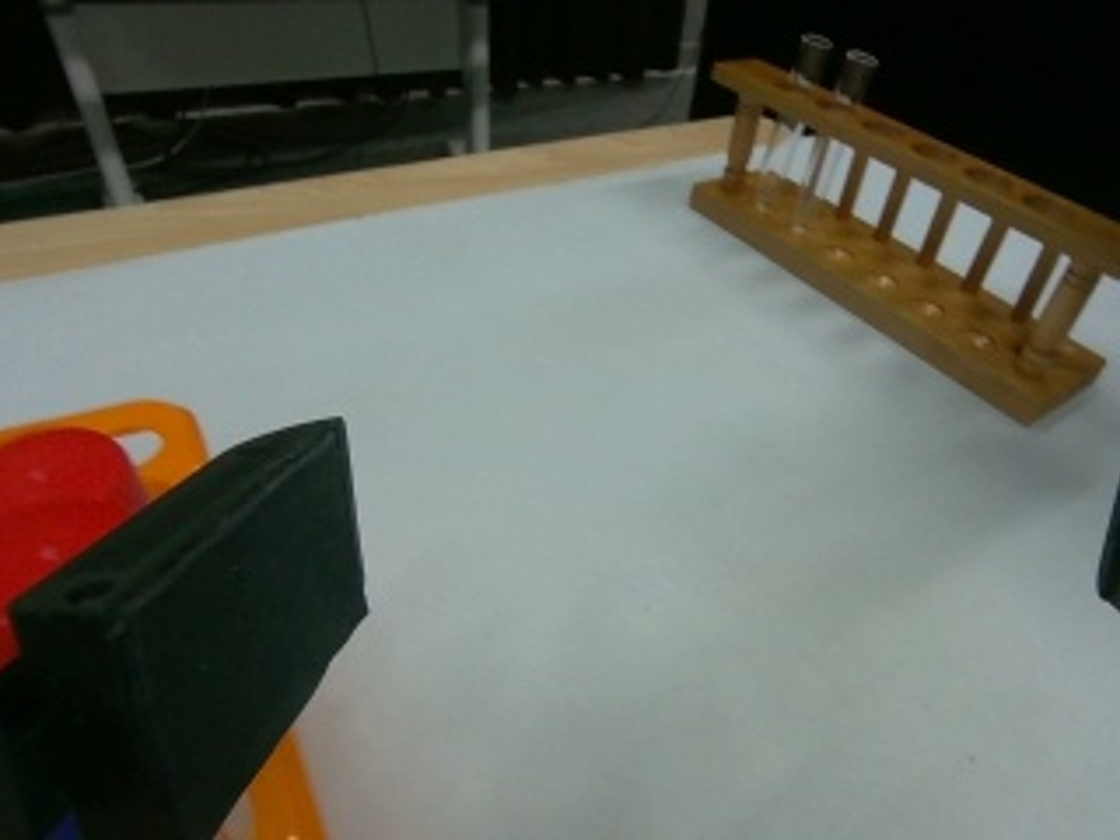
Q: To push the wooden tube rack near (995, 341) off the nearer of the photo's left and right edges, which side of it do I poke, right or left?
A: left
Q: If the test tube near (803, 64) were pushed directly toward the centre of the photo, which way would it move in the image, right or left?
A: left
